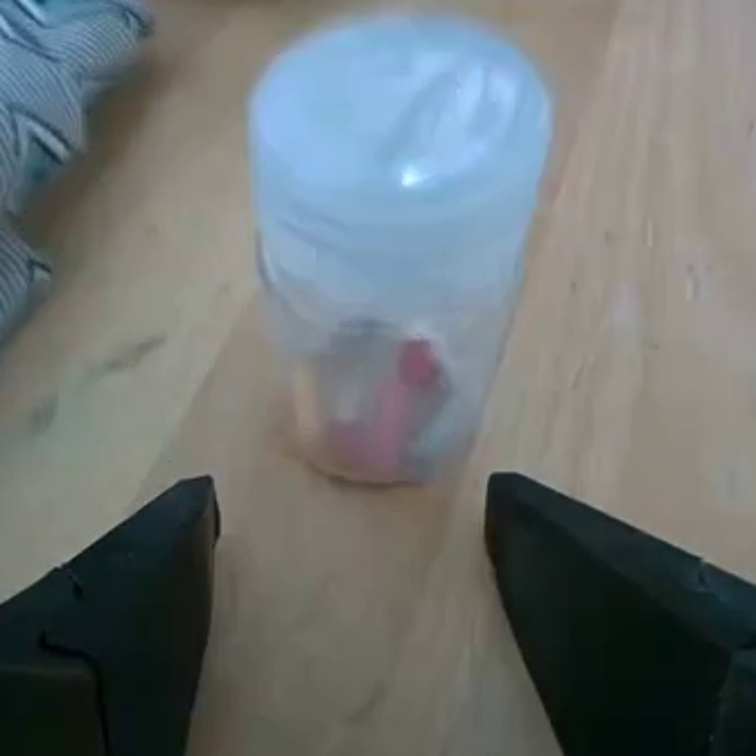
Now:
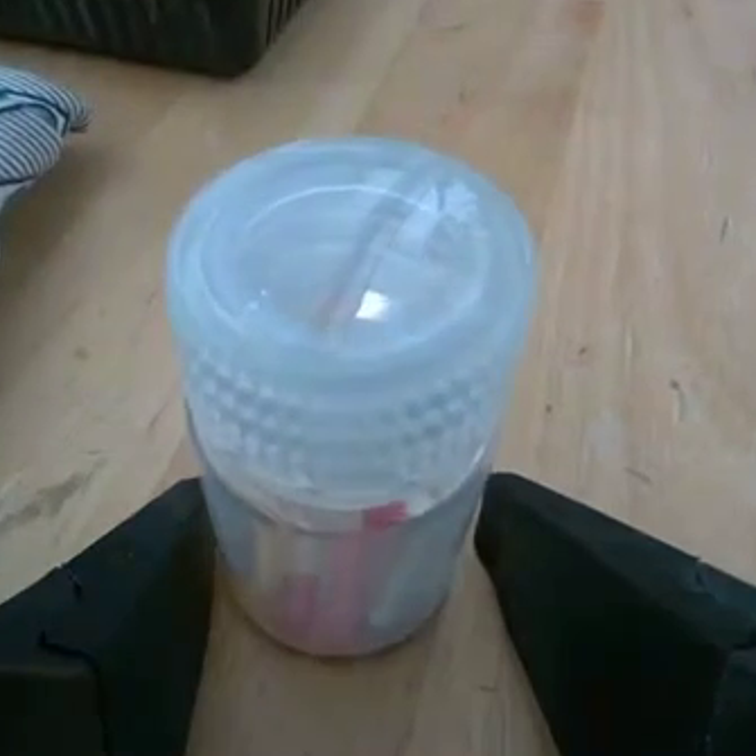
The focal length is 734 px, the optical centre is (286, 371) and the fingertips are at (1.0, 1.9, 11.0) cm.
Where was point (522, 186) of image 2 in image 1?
[562, 89]
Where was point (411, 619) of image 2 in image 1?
[438, 458]
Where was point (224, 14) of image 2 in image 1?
out of view
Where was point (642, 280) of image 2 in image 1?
[667, 176]
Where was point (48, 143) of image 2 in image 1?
[124, 43]
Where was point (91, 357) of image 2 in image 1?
[162, 234]
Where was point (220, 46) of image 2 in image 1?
out of view
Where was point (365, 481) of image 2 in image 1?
[406, 311]
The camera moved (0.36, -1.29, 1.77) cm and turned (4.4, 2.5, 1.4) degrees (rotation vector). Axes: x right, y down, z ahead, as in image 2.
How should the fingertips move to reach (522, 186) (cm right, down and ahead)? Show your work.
In image 1: (562, 89)
Lens distortion: small
With the camera's turn undone = (562, 89) rotated by (-4.4, -2.5, -1.4) degrees = (513, 150)
Shift in y = 150 - 186 = -36 px
Pixels from centre = 150 - 371 = -221 px
Depth = (focal length * move down - pixels from centre * move ahead) / shift = (734 * (-1.29) - (-221) * 1.77) / (-36) = (-946.86 - (-391.17)) / (-36) = -555.69 / (-36) = 15.4 cm
Right of the camera = (x - centre x) * depth / focal length = (522 - 286) * 15.4 / 734 = 5.0 cm
Down from the camera = (y - centre y) * depth / focal length = (186 - 371) * 15.4 / 734 = -3.9 cm
From the fingertips = (right, down, depth) - fingertips = (5.0, -3.9, 15.4) - (1.0, 1.9, 11.0) = (4.0, -5.8, 4.4) cm
Would the fingertips close on that exact spot? no
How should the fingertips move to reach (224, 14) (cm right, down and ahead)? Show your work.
In image 1: out of view, so can't triangulate
Depth by eye: about 16.8 cm
Right of the camera = (x - centre x) * depth / focal length = (224 - 286) * 16.8 / 734 = -1.4 cm
Down from the camera = (y - centre y) * depth / focal length = (14 - 371) * 16.8 / 734 = -8.2 cm
From the fingertips = (right, down, depth) - fingertips = (-1.4, -8.2, 16.8) - (1.0, 1.9, 11.0) = (-2.4, -10.1, 5.8) cm
Would the fingertips close on that exact spot? no
